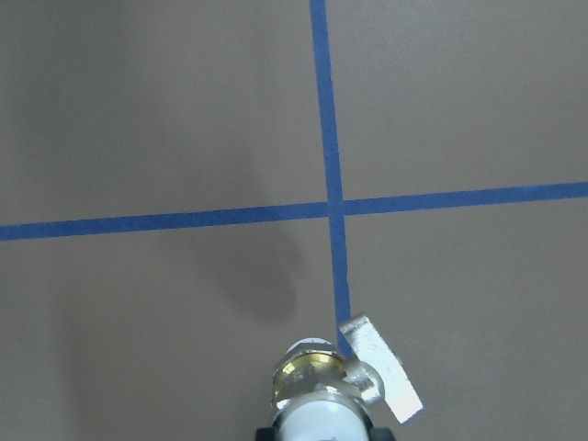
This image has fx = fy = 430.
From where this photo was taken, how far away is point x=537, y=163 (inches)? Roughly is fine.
11

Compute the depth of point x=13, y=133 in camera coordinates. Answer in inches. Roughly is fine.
11

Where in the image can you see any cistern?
Can't see any cistern.

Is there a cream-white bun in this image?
No.

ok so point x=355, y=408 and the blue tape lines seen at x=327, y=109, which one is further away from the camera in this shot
blue tape lines seen at x=327, y=109

